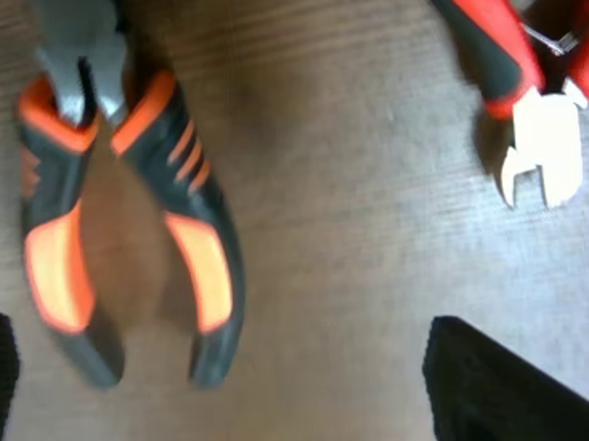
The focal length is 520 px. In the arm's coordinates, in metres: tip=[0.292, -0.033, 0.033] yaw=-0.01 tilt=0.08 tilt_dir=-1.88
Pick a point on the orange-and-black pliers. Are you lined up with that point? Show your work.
Orange-and-black pliers: pixel (183, 165)
Where the gripper would land: (223, 240)
Offset right in the image: about -0.008 m
Offset up in the image: about 0.020 m
Image right, in the arm's axes = (cos(yaw), sin(yaw)) = (cos(-0.01), sin(-0.01)) = (1.000, -0.010)
Image up, in the arm's axes = (-sin(yaw), cos(yaw)) = (0.010, 1.000)
Move = offset right * image right + offset up * image up = -0.008 * (1.000, -0.010) + 0.020 * (0.010, 1.000) = (-0.008, 0.020) m
Goal = tip + move = (0.292, -0.033) + (-0.008, 0.020) = (0.284, -0.013) m
Length of the move = sqrt((-0.008)^2 + 0.020^2) = 0.022 m
Lined up (within 0.02 m)? 0.022 >= 0.02, so no
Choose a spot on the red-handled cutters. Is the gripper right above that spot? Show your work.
Red-handled cutters: pixel (530, 55)
Where the gripper would land: (223, 240)
Offset right in the image: about 0.060 m
Offset up in the image: about 0.045 m
Image right, in the arm's axes = (cos(yaw), sin(yaw)) = (cos(-0.01), sin(-0.01)) = (1.000, -0.010)
Image up, in the arm's axes = (-sin(yaw), cos(yaw)) = (0.010, 1.000)
Move = offset right * image right + offset up * image up = 0.060 * (1.000, -0.010) + 0.045 * (0.010, 1.000) = (0.060, 0.044) m
Goal = tip + move = (0.292, -0.033) + (0.060, 0.044) = (0.352, 0.011) m
Length of the move = sqrt(0.060^2 + 0.044^2) = 0.074 m
Lined up (within 0.02 m)? 0.074 >= 0.02, so no
